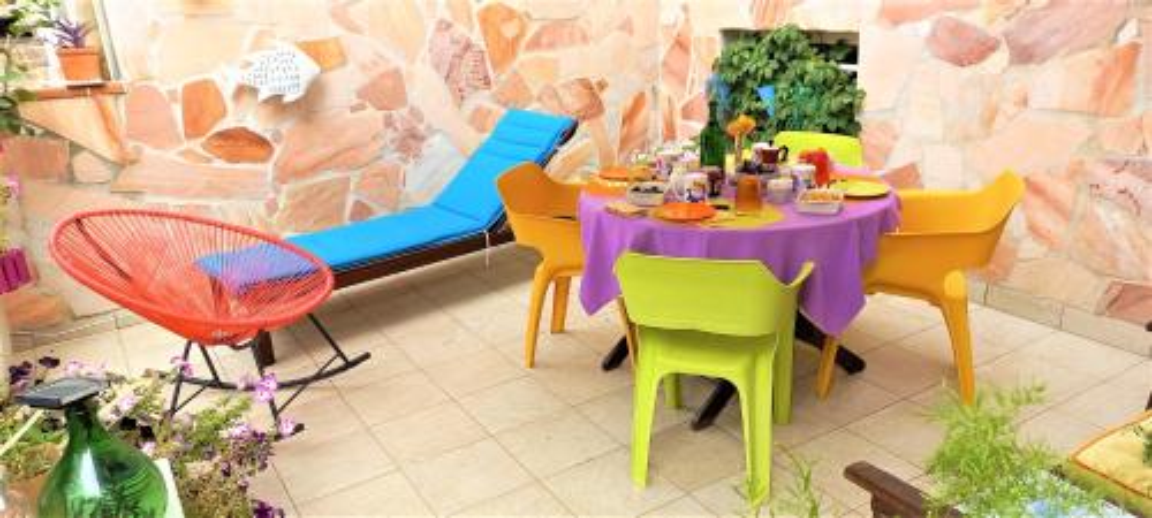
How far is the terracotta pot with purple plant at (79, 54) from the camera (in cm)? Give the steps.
Opposite edges: (75, 21), (82, 84)
Actual span ≈ 27.9 cm
Apparent span = √((82 − 75)² + (84 − 21)²) = 63 px
Focal length ≈ 800 px
Distance = focal length × actual span ÷ apparent span = 800 × 27.9 ÷ 63 = 354.3 cm
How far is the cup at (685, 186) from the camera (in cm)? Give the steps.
Opposite edges: (667, 187), (708, 187)
Actual span ≈ 13.5 cm
Apparent span = 708 − 667 = 41 px
Distance = focal length × actual span ÷ apparent span = 800 × 13.5 ÷ 41 = 263.4 cm
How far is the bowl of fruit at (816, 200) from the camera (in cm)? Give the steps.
Opposite edges: (795, 201), (843, 203)
Actual span ≈ 15.3 cm
Apparent span = √((843 − 795)² + (203 − 201)²) = 48 px
Distance = focal length × actual span ÷ apparent span = 800 × 15.3 ÷ 48 = 255.0 cm
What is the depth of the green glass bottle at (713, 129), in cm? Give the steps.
Opposite edges: (715, 99), (705, 166)
Actual span ≈ 25.2 cm
Apparent span = √((715 − 705)² + (166 − 99)²) = 68 px
Distance = focal length × actual span ÷ apparent span = 800 × 25.2 ÷ 68 = 296.5 cm
